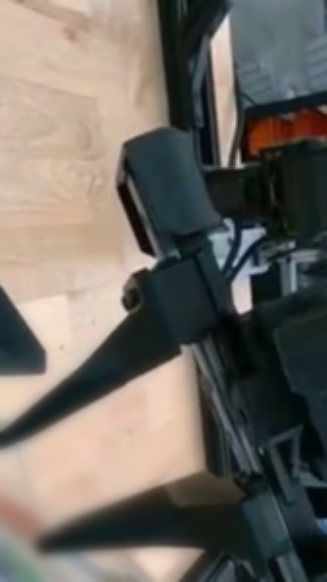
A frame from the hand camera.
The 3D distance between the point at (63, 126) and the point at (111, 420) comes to 9 inches.
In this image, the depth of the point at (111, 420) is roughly 20 inches.
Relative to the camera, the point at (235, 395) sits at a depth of 8 inches.
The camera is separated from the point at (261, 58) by 127 inches.
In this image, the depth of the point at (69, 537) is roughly 8 inches.
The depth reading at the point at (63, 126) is 19 inches.
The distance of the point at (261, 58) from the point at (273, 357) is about 127 inches.
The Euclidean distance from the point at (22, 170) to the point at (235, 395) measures 11 inches.
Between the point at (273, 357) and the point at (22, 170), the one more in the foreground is the point at (273, 357).
